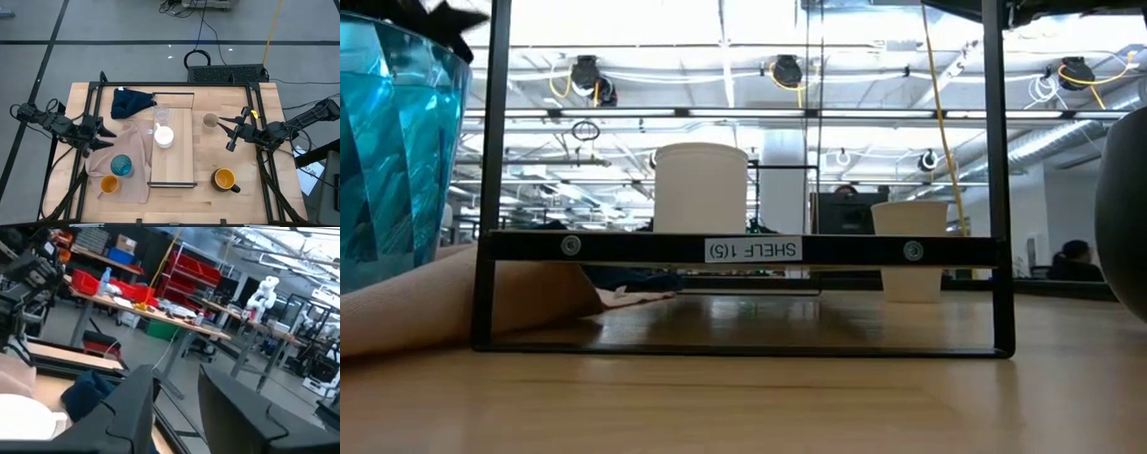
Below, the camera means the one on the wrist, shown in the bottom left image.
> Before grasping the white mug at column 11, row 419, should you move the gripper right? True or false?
false
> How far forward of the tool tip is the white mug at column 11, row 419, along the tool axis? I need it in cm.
about 16.2 centimetres
